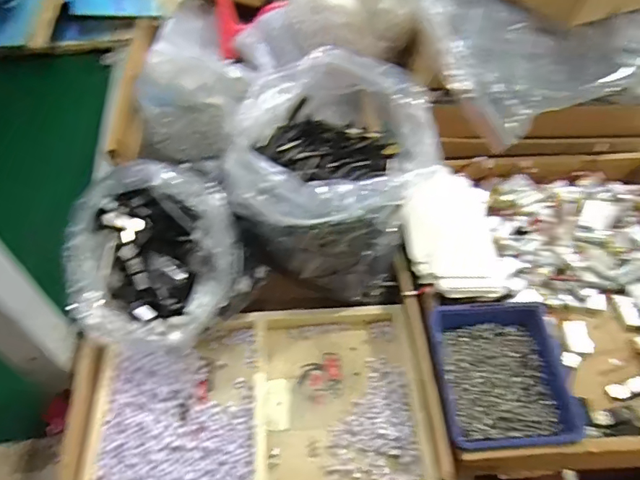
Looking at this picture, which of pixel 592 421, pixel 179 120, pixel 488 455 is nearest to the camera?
pixel 488 455

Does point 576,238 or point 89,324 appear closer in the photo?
point 89,324

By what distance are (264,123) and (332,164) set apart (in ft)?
0.360

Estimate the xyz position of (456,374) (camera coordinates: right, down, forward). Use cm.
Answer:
(13.8, 13.6, 50.3)

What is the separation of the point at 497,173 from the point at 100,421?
555 mm

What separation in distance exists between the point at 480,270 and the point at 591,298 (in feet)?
0.499

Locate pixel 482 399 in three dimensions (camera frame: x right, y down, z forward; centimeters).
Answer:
(16.2, 15.9, 49.5)

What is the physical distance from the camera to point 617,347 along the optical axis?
566 mm

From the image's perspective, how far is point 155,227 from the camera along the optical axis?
59.0 centimetres

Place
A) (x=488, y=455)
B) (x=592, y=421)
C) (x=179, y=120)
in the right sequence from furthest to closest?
(x=179, y=120), (x=592, y=421), (x=488, y=455)

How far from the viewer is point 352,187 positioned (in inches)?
18.85

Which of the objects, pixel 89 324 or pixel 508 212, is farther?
pixel 508 212

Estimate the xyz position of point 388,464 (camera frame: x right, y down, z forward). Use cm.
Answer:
(6.7, 21.7, 48.0)

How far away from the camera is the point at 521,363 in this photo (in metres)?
0.516

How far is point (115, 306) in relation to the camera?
51.2cm

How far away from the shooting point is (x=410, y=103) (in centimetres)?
50.8

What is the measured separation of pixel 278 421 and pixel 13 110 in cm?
69.4

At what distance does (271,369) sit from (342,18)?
18.45 inches

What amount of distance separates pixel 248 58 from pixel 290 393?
515mm

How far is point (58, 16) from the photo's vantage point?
2.831 feet

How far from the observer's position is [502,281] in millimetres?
557

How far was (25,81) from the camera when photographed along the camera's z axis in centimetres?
86.2

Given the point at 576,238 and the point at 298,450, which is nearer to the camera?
the point at 298,450
